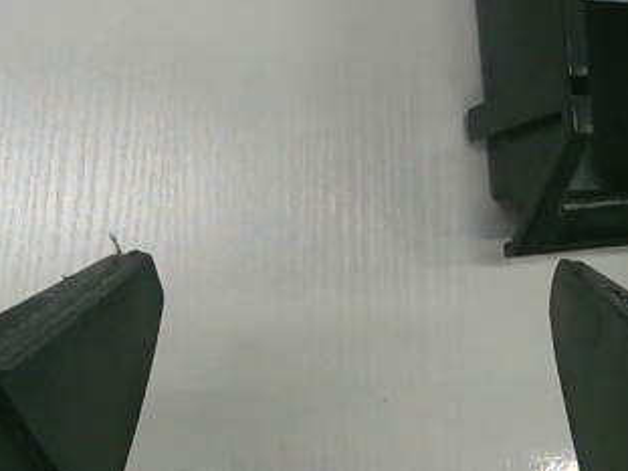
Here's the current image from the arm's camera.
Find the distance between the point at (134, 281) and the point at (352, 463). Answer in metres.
0.192 metres
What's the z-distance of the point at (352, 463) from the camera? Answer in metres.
0.308 metres
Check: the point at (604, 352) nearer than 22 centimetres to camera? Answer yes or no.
yes
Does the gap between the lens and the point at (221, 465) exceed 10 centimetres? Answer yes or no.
yes
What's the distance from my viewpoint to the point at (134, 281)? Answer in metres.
0.138 metres
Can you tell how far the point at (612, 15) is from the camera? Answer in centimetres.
33.8 centimetres
